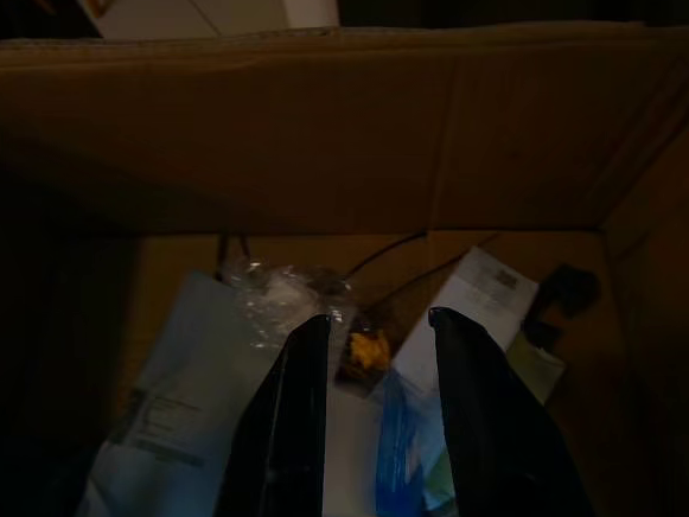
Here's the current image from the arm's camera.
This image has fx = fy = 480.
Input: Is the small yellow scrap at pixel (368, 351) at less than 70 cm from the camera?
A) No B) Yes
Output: B
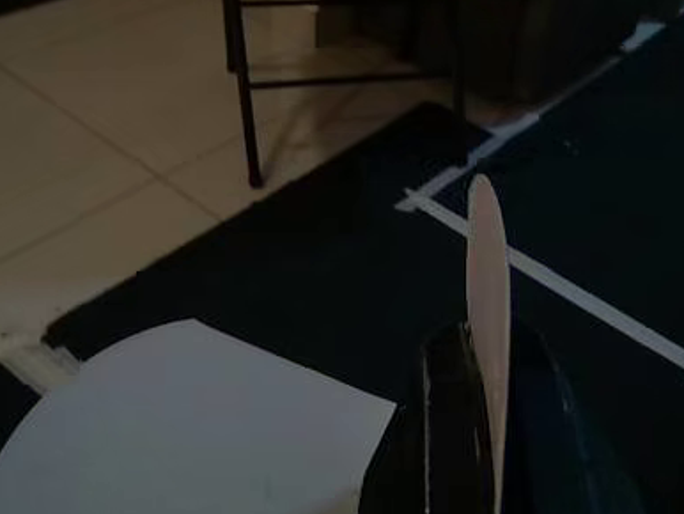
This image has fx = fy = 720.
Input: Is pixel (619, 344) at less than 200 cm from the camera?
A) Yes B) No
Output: A
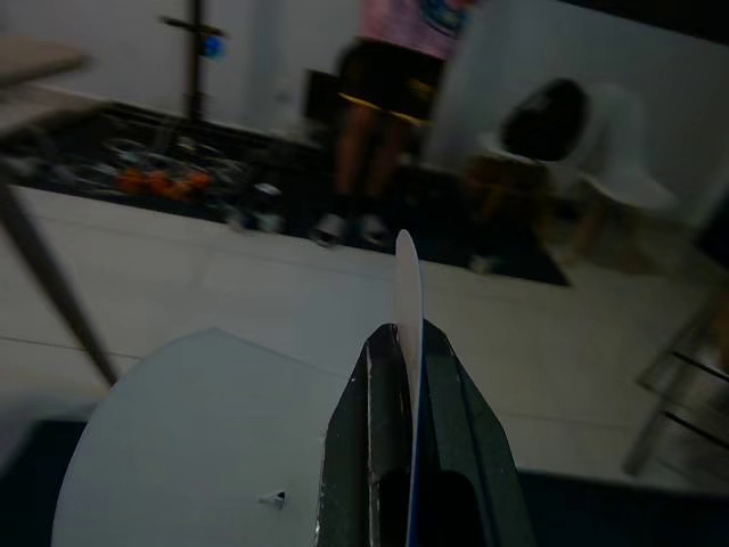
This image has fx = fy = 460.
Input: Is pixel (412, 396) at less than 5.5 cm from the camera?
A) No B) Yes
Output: A
